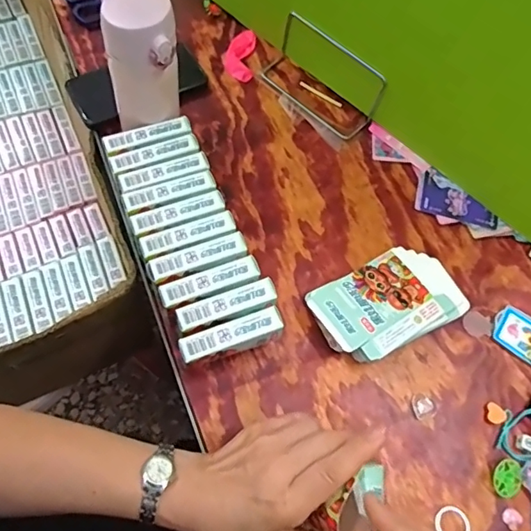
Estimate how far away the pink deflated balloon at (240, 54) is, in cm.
67.9
